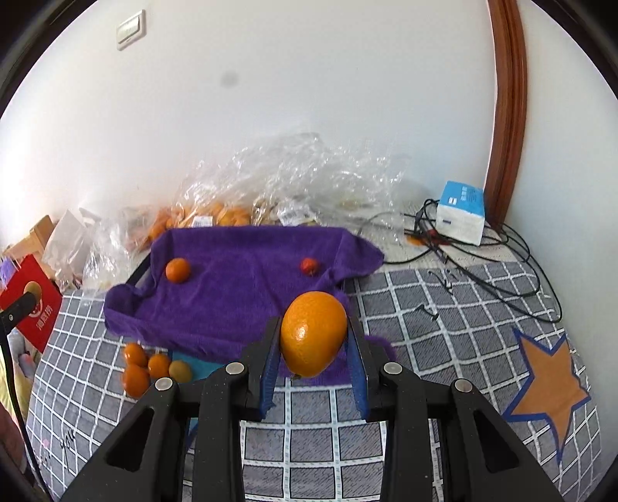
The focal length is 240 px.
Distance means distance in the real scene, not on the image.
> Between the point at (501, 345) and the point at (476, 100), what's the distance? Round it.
19 in.
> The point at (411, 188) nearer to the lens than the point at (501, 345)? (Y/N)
N.
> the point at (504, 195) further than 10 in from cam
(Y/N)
Y.
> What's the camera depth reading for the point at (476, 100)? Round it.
13 in.
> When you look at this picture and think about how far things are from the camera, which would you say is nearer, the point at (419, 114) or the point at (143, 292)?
The point at (143, 292).
